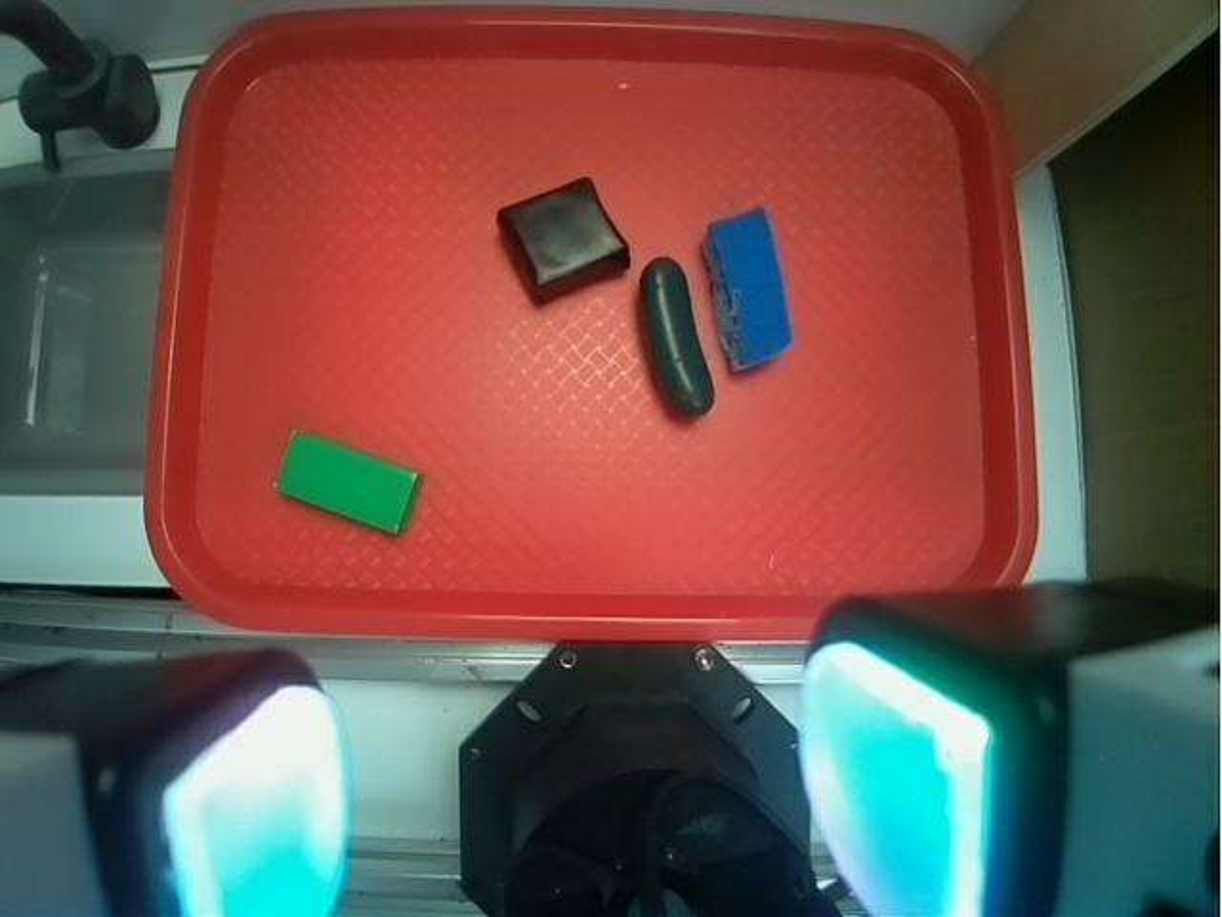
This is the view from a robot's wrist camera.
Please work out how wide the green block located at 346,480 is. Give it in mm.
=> Something like 30 millimetres.
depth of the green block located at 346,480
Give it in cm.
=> About 27.8 centimetres.
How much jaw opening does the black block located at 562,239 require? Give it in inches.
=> Somewhere near 1.8 inches.
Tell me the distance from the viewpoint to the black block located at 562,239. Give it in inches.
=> Close to 10.9 inches.
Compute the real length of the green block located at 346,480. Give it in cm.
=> It measures roughly 6.2 centimetres.
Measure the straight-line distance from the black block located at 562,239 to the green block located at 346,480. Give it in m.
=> About 0.143 metres, straight-line.
